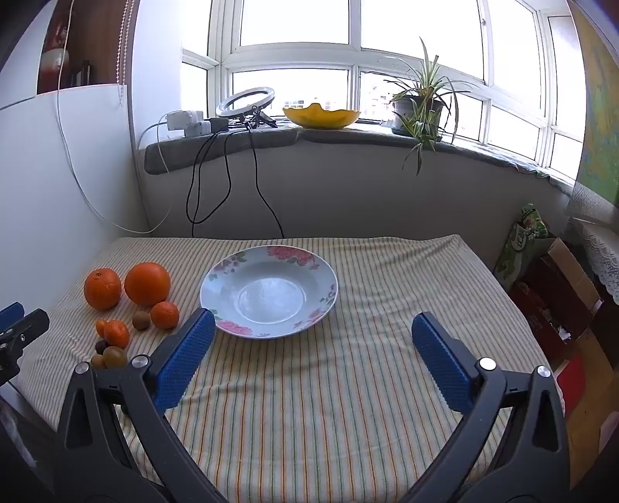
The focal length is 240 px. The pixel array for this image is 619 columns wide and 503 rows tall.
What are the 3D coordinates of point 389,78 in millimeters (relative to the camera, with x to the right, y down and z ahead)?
(425, -910, 1005)

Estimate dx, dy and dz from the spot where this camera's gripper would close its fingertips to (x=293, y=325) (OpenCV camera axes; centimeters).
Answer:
(-2.1, 5.1, 12.2)

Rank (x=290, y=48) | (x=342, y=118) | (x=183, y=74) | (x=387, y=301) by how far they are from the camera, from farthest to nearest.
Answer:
(x=290, y=48) → (x=183, y=74) → (x=342, y=118) → (x=387, y=301)

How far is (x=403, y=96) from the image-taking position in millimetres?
430

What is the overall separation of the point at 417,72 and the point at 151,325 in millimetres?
848

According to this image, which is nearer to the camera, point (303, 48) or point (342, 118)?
point (342, 118)

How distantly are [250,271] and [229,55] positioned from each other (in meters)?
1.23

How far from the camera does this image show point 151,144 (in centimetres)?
48.4

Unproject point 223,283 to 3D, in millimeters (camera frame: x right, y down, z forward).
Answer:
(-122, 51, 309)

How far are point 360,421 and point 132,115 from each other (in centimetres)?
77.9

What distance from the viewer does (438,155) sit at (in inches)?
19.66

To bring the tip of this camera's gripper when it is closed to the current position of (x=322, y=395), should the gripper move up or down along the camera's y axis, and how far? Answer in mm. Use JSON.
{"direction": "down", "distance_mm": 107}

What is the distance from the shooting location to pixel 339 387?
203mm

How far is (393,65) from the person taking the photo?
93.8cm

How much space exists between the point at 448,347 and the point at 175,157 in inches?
24.82

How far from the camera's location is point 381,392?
19.5cm

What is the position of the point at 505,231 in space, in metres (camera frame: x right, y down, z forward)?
(0.657, -0.048, 0.606)

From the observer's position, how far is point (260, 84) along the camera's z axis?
1046 mm

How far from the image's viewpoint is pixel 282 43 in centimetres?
87.8

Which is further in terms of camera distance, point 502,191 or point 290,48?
point 290,48

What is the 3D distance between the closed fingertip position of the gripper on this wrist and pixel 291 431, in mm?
133

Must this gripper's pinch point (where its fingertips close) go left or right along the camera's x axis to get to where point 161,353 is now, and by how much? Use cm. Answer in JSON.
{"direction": "left", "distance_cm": 5.5}

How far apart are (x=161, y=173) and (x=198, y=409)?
0.56 meters

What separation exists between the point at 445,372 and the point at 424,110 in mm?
496

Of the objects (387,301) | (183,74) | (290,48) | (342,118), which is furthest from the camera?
(290,48)

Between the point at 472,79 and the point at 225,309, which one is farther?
the point at 472,79

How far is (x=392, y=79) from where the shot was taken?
3.307ft
